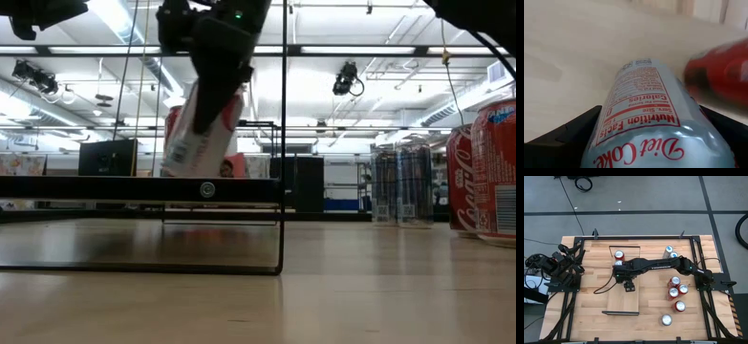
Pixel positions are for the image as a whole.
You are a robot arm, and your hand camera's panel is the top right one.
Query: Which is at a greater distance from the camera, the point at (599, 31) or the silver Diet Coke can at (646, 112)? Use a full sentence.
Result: Given the point at (599, 31) and the silver Diet Coke can at (646, 112), the farther one from the lens is the point at (599, 31).
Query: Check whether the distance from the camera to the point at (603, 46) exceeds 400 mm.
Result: nope
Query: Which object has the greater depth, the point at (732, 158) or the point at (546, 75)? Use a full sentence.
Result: Looking at the point at (732, 158) and the point at (546, 75), the one further back is the point at (546, 75).
